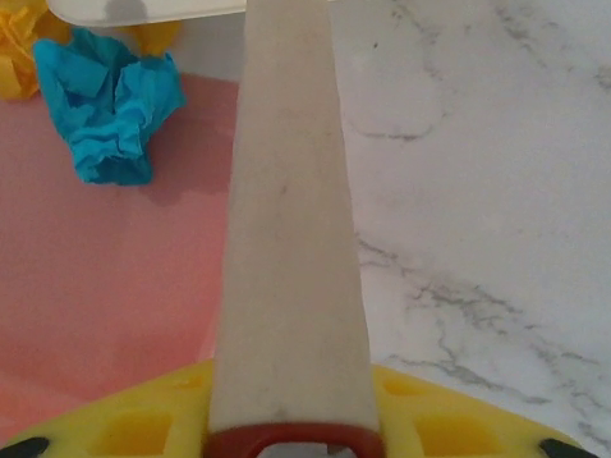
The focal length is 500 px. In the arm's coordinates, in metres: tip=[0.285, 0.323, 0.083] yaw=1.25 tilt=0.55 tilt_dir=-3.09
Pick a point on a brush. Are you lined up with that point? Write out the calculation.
Brush: pixel (286, 138)
Spot straight below the gripper: (296, 387)
Error right in the image ~ -0.002 m
Error up in the image ~ 0.047 m
Image right, in the arm's axes = (cos(yaw), sin(yaw)) = (cos(1.25), sin(1.25)) = (0.315, 0.949)
Image up, in the arm's axes = (-sin(yaw), cos(yaw)) = (-0.949, 0.315)
Move = error right * image right + error up * image up = -0.002 * (0.315, 0.949) + 0.047 * (-0.949, 0.315) = (-0.045, 0.013) m
New position = tip + move = (0.285, 0.323) + (-0.045, 0.013) = (0.240, 0.336) m
Distance to move = sqrt((-0.045)**2 + 0.013**2) = 0.047 m
Lined up (within 0.02 m)? 0.047 >= 0.02, so no
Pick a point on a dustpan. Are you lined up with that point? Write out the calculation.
Dustpan: pixel (0, 305)
Spot straight below the gripper: (296, 387)
Error right in the image ~ -0.131 m
Error up in the image ~ 0.001 m
Image right, in the arm's axes = (cos(yaw), sin(yaw)) = (cos(1.25), sin(1.25)) = (0.315, 0.949)
Image up, in the arm's axes = (-sin(yaw), cos(yaw)) = (-0.949, 0.315)
Move = error right * image right + error up * image up = -0.131 * (0.315, 0.949) + 0.001 * (-0.949, 0.315) = (-0.042, -0.124) m
New position = tip + move = (0.285, 0.323) + (-0.042, -0.124) = (0.243, 0.199) m
Distance to move = sqrt((-0.042)**2 + (-0.124)**2) = 0.131 m
Lined up (within 0.02 m)? 0.131 >= 0.02, so no
